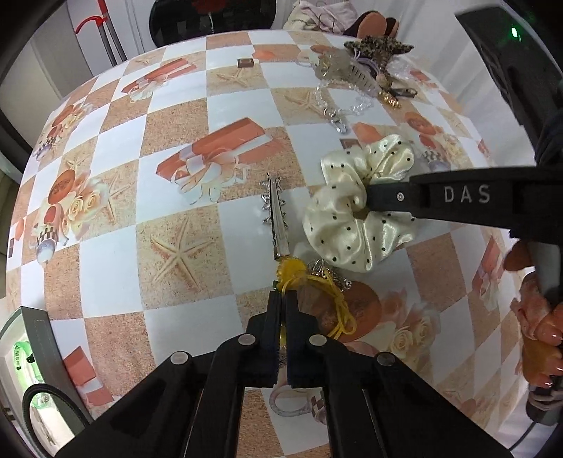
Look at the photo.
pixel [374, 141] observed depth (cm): 18.1
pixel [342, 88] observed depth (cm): 20.2
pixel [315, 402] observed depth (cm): 11.4
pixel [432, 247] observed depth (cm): 15.7
